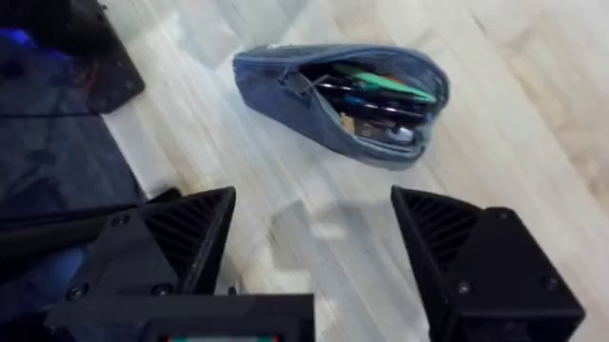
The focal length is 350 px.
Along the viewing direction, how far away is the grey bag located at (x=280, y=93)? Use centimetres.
The depth is 36.6 cm.
